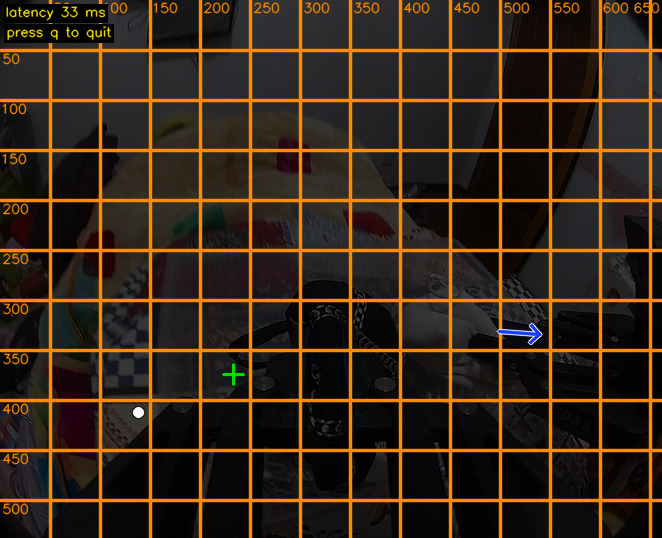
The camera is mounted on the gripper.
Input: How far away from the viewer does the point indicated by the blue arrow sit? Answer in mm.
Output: 140 millimetres
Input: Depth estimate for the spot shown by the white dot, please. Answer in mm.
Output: 132 millimetres
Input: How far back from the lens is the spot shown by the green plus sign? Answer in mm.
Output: 179 millimetres
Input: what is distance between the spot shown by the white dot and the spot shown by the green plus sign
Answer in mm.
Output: 83 millimetres
